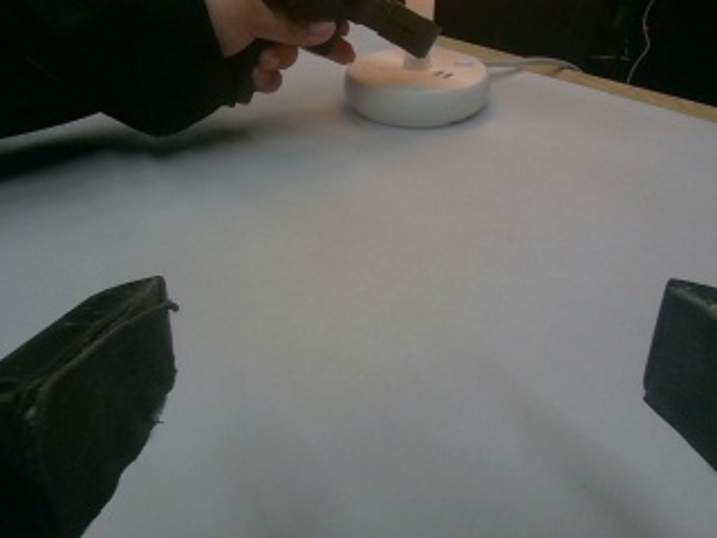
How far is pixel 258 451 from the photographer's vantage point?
6.61 inches

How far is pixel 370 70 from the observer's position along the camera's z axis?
0.390 meters

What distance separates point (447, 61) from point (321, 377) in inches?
12.27

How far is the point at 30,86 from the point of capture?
296 mm

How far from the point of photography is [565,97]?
418mm

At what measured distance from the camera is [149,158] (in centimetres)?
34.0

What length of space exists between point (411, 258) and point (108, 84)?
0.218 metres

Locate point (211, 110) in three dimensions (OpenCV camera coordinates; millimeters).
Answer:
(-102, -109, 336)

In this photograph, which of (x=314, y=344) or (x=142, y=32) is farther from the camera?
(x=142, y=32)

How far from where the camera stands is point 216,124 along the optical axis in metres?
0.383

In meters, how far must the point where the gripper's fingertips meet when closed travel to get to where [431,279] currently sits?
0.127

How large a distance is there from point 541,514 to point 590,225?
173 millimetres

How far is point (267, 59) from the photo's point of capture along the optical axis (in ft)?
1.082

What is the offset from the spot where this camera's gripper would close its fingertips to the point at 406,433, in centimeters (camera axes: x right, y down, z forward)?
(0.8, 5.2, 6.0)

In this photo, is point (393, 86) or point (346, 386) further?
point (393, 86)

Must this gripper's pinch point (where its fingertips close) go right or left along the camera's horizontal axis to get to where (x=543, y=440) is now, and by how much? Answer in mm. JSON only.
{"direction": "right", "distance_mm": 56}

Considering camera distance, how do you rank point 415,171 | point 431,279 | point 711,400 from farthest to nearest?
point 415,171, point 431,279, point 711,400

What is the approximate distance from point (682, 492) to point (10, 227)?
1.124ft

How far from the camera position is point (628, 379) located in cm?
18.9

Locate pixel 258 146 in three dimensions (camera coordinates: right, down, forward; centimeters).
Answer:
(-7.2, -8.8, 35.2)

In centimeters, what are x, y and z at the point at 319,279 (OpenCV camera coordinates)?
(-1.9, 0.5, 23.8)

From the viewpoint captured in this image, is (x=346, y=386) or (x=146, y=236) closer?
(x=346, y=386)

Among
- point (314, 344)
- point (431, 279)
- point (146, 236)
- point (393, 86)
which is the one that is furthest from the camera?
point (393, 86)

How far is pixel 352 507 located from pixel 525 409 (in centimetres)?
7.3

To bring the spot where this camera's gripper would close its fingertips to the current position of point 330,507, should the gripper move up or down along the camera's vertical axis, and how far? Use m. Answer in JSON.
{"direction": "down", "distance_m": 0.069}

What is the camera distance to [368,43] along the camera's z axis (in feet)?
1.750

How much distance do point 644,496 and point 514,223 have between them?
15.4 centimetres
